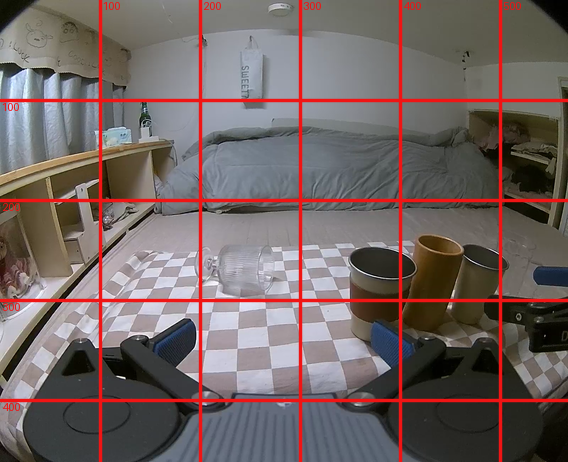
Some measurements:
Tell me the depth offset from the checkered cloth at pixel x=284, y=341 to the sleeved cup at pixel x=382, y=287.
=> -0.054 metres.
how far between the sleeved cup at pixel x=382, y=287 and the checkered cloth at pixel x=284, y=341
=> 0.138 metres.
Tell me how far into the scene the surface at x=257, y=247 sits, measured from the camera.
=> 0.415 metres.
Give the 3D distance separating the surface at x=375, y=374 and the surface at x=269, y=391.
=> 0.119 metres.
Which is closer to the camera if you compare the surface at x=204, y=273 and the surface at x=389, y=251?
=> The surface at x=389, y=251.
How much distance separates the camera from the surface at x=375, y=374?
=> 0.269 metres.
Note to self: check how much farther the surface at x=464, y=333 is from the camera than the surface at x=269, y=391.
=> 0.054 metres.
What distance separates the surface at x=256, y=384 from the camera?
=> 0.264 metres.
